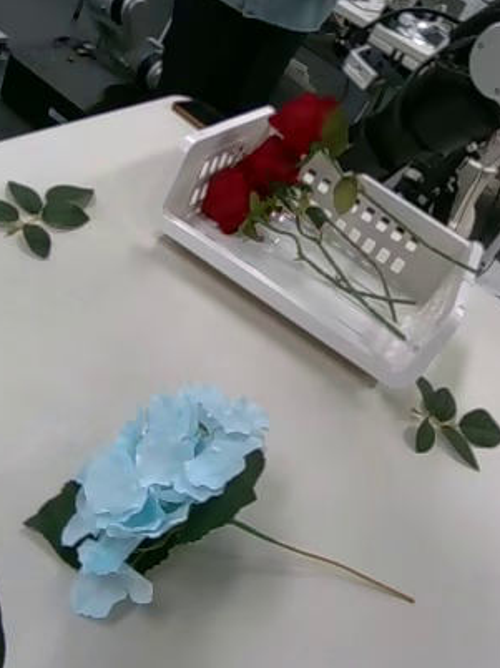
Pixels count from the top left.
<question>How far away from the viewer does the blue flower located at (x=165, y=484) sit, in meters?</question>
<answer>0.415 m</answer>
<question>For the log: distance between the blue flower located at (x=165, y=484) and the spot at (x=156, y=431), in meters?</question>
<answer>0.043 m</answer>
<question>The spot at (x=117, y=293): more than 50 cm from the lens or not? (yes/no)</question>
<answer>yes</answer>
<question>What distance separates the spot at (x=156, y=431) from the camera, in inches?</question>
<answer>17.6 in</answer>
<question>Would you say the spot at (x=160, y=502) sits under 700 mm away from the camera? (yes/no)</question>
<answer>yes</answer>
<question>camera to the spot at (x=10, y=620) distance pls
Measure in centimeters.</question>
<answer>41.8 cm</answer>
